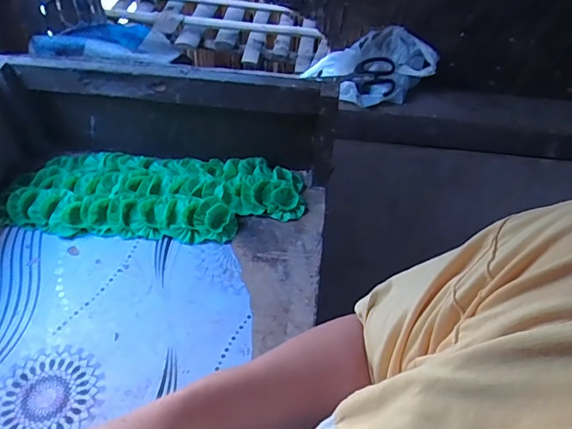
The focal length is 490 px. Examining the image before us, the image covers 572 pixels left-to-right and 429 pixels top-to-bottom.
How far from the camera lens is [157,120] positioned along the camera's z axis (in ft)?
2.722

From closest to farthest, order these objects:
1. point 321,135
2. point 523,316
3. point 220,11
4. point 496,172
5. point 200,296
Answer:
point 523,316, point 200,296, point 321,135, point 496,172, point 220,11

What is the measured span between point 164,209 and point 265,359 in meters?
0.457

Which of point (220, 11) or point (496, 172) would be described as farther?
point (220, 11)

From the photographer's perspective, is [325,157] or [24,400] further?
[325,157]

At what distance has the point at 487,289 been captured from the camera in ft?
0.852

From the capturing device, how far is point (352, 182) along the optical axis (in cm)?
93.9

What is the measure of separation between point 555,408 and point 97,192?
0.708m

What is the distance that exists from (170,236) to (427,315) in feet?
1.718

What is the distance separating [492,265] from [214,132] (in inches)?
25.23

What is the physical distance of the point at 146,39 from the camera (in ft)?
3.067

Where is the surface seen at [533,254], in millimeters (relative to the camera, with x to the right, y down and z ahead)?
(125, 20, 245)

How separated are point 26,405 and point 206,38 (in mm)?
700

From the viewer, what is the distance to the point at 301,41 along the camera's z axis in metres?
0.957

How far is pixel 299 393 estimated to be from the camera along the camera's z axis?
356 mm

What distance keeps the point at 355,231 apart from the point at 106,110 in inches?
21.36

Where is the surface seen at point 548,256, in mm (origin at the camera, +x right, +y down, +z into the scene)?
(127, 20, 237)

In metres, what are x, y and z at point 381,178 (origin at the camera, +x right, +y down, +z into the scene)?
(0.181, -0.067, 0.922)

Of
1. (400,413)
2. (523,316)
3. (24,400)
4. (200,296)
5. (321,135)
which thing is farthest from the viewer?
(321,135)

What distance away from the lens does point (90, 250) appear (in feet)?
2.405

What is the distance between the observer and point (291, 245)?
75.4 cm

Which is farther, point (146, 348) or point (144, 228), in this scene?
point (144, 228)

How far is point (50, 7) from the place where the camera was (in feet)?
2.882
